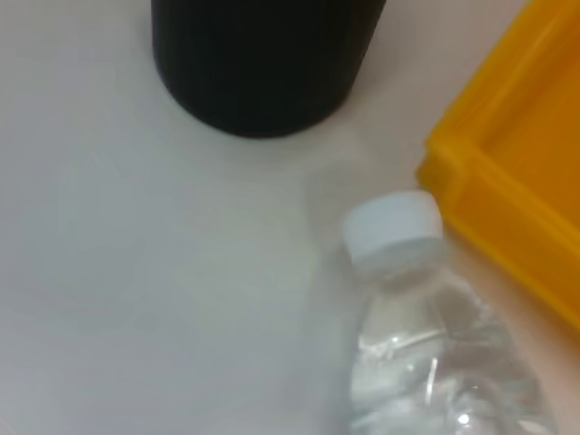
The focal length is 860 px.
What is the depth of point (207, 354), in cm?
29.1
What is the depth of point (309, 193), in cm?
31.5
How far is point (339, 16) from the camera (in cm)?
25.3
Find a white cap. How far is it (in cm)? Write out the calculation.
Position in the image: (385, 231)
Opposite edges: (346, 246), (439, 215)
Apparent size = sqrt((439 - 346)^2 + (246 - 215)^2) = 98 px
Actual size: about 3.0 cm
Depth = focal length * actual size / apparent size = 860 * 3.0 / 98 = 26.3 cm
